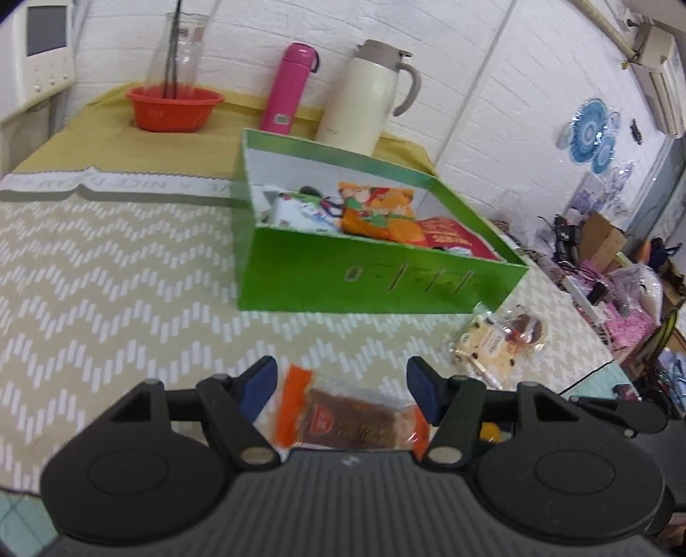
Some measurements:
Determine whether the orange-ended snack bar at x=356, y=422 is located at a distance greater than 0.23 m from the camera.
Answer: no
